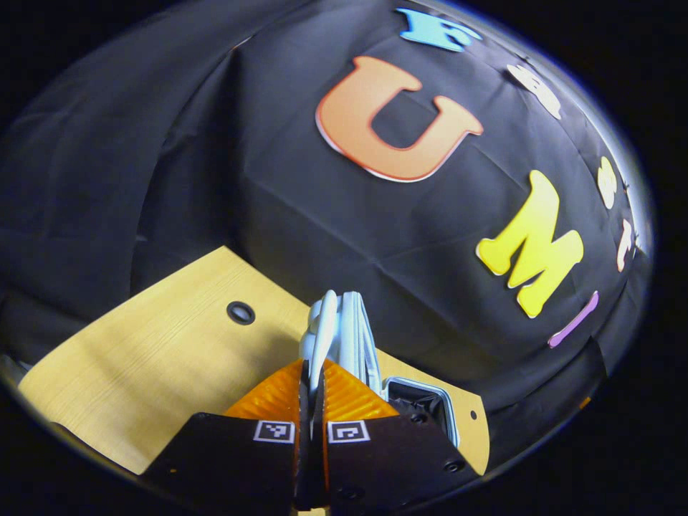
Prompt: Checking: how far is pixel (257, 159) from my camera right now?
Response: Approx. 0.379m.

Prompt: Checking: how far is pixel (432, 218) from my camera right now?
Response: Approx. 0.415m.

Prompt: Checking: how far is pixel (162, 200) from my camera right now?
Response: Approx. 0.384m.

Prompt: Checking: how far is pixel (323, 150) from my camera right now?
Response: Approx. 0.380m.

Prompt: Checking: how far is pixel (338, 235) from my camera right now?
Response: Approx. 0.433m.

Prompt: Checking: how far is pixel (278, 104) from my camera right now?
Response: Approx. 0.333m.

